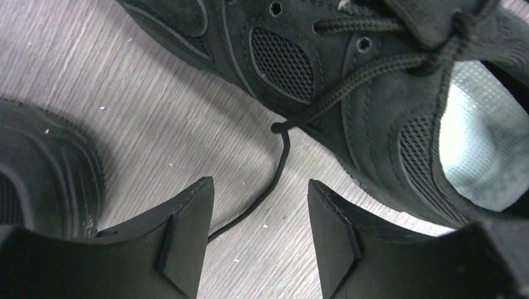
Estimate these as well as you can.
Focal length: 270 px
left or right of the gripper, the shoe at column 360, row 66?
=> Right
